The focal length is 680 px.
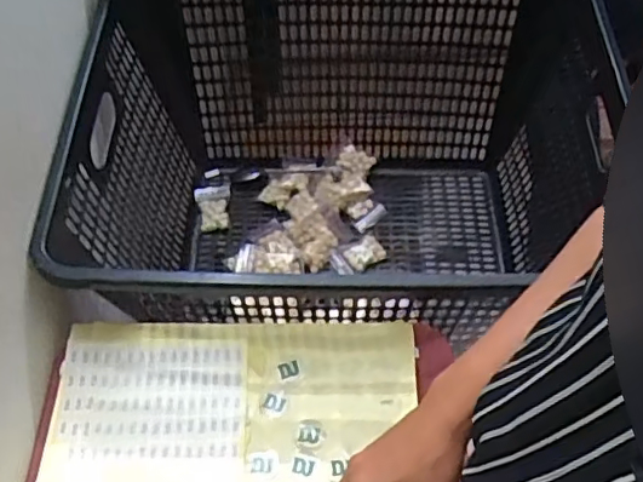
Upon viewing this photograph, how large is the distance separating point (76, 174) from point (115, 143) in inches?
5.35

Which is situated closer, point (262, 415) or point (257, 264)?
point (262, 415)

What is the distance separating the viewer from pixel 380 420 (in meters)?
0.612

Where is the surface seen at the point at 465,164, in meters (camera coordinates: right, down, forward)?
(0.218, -0.117, 1.023)

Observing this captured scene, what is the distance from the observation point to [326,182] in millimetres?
972

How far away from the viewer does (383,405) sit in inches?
24.37

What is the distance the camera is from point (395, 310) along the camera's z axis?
644 millimetres

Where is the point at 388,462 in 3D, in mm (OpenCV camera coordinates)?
(44, 147, 449)

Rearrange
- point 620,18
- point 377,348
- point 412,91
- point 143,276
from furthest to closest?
point 412,91, point 620,18, point 377,348, point 143,276

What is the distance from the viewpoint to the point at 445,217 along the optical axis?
987 mm

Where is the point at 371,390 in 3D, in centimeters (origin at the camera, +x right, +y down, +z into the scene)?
(4.6, 13.9, 62.8)

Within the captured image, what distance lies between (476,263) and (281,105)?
0.352 metres

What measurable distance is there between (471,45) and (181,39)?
0.375 m

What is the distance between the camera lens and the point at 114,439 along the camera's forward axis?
0.598 meters

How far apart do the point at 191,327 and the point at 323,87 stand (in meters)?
0.443

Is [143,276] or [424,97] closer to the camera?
[143,276]

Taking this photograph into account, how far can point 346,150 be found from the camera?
3.342 feet

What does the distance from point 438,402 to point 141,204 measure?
511mm

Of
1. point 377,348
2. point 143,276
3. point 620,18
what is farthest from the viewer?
point 620,18

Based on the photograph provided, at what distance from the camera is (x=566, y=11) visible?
788 mm

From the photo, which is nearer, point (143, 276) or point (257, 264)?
point (143, 276)

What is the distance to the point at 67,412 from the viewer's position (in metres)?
0.609

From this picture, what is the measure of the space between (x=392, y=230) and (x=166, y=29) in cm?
40.4
